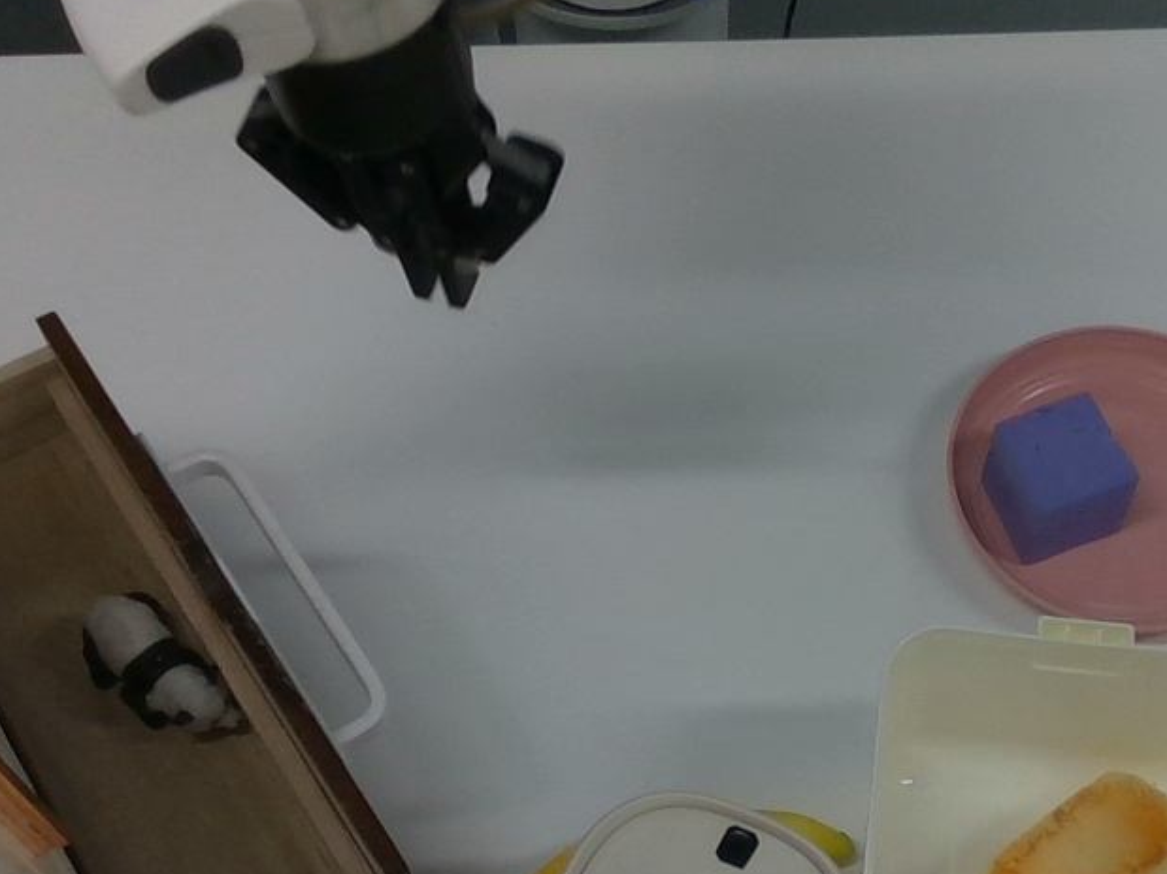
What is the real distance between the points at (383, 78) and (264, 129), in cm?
11.0
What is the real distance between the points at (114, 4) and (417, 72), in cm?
9.9
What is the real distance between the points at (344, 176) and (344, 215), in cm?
4.2
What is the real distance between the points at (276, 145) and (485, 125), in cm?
9.2
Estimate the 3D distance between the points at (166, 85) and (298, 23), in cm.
4.8
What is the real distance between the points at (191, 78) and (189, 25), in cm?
2.0
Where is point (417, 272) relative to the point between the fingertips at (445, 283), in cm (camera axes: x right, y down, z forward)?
-0.9, -0.1, -1.9
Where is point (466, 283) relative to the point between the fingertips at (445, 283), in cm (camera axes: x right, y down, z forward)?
1.2, 0.4, -2.0
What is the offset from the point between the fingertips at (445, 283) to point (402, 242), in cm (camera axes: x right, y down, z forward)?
-1.2, -1.0, -3.5
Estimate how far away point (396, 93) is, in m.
0.58
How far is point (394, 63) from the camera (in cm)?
57.2
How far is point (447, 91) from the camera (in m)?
0.60
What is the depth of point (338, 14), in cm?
53.6
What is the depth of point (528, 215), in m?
0.65
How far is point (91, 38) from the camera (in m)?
0.54
